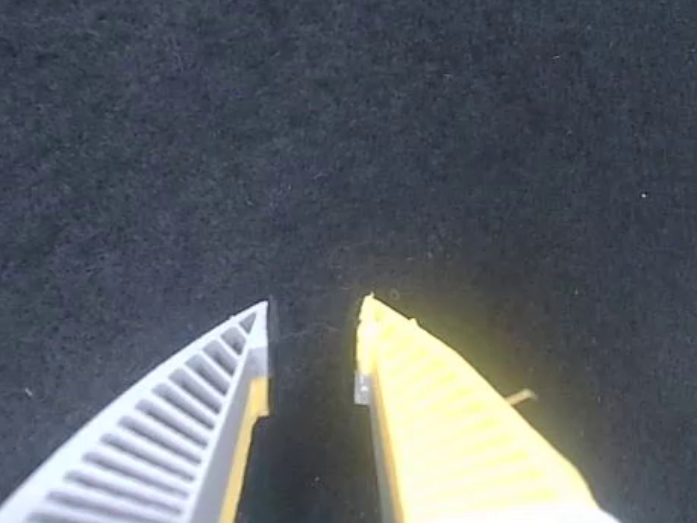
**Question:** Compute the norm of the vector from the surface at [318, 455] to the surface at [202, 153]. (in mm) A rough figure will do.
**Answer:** 81 millimetres.

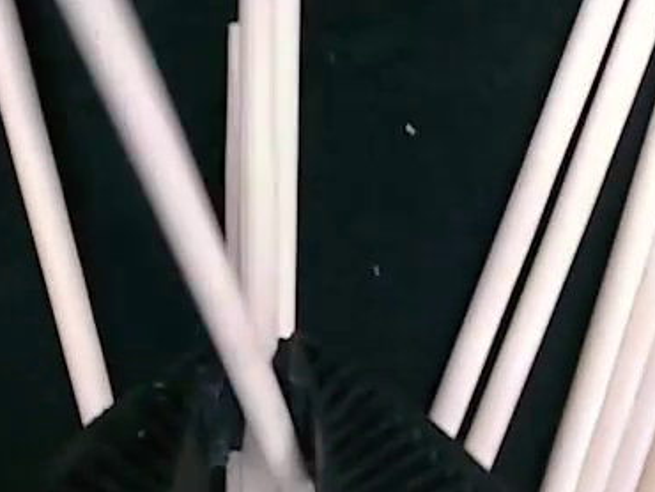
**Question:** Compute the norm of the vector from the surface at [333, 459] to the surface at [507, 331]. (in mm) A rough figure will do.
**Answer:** 47 millimetres.

